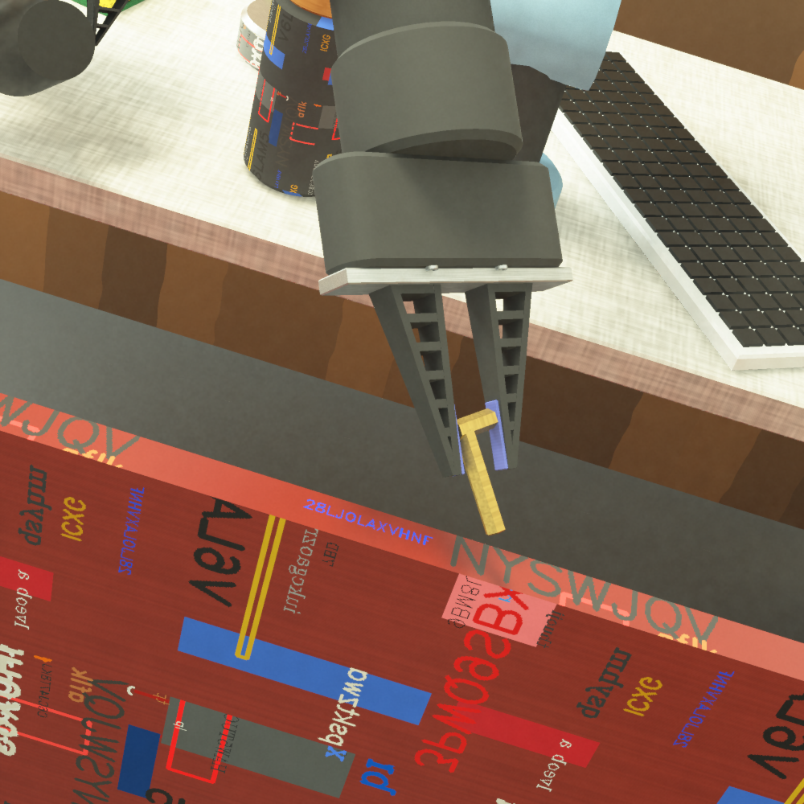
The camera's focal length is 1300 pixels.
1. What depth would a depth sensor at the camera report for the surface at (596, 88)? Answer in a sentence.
The distance from the camera to the surface at (596, 88) is 113.0 cm.
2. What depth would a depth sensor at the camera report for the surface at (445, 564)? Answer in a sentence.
The distance from the camera to the surface at (445, 564) is 50.8 cm.
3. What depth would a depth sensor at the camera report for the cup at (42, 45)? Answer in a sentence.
The distance from the camera to the cup at (42, 45) is 76.8 cm.
